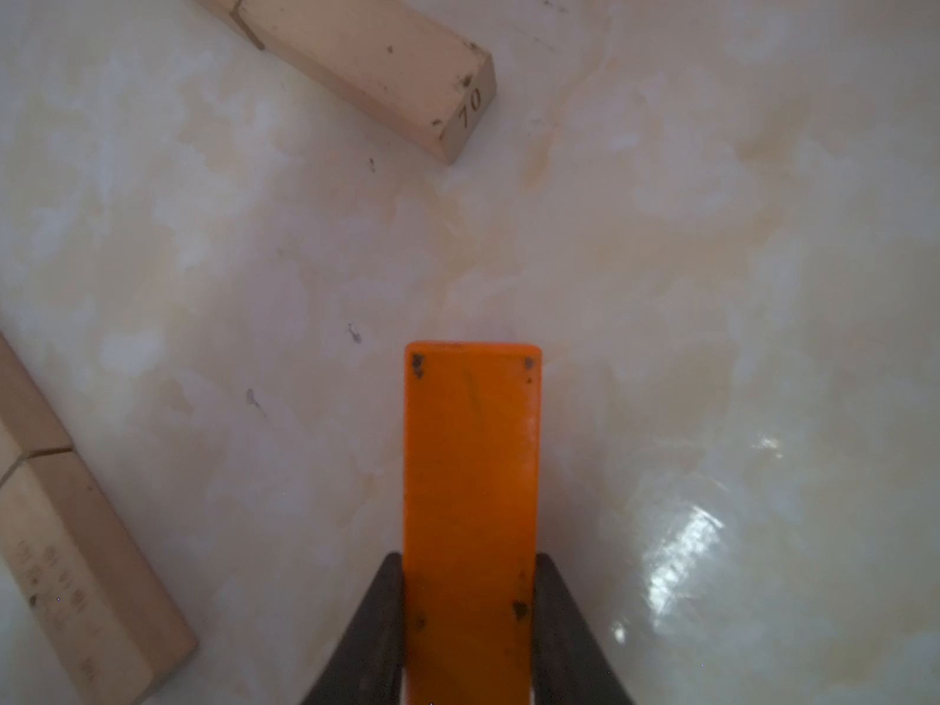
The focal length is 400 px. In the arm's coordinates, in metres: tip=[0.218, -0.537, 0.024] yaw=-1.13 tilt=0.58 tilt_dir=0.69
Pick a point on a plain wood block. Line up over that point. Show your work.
Plain wood block: at (122, 637)
Spot straight below the gripper: (468, 573)
Gap right in the image ≈ -0.099 m
Gap up in the image ≈ -0.023 m
Image right, in the arm's axes = (cos(yaw), sin(yaw)) = (cos(-1.13), sin(-1.13)) = (0.427, -0.904)
Image up, in the arm's axes = (-sin(yaw), cos(yaw)) = (0.904, 0.427)
Move = gap right · image right + gap up · image up = -0.099 · (0.427, -0.904) + (-0.023) · (0.904, 0.427) = (-0.063, 0.080) m
Goal = tip + move = (0.218, -0.537) + (-0.063, 0.080) = (0.155, -0.457) m
Length of the move = √((-0.063)² + 0.080²) = 0.102 m
Lined up to begin with (within 0.02 m)? 0.102 ≥ 0.02, so no
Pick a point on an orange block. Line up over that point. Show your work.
Orange block: at (470, 383)
Spot straight below the gripper: (468, 573)
Gap right in the image ≈ 0.004 m
Gap up in the image ≈ 0.043 m
Image right, in the arm's axes = (cos(yaw), sin(yaw)) = (cos(-1.13), sin(-1.13)) = (0.427, -0.904)
Image up, in the arm's axes = (-sin(yaw), cos(yaw)) = (0.904, 0.427)
Move = gap right · image right + gap up · image up = 0.004 · (0.427, -0.904) + 0.043 · (0.904, 0.427) = (0.041, 0.015) m
Goal = tip + move = (0.218, -0.537) + (0.041, 0.015) = (0.259, -0.522) m
Length of the move = √(0.041² + 0.015²) = 0.044 m
Lined up to begin with (within 0.02 m)? 0.044 ≥ 0.02, so no
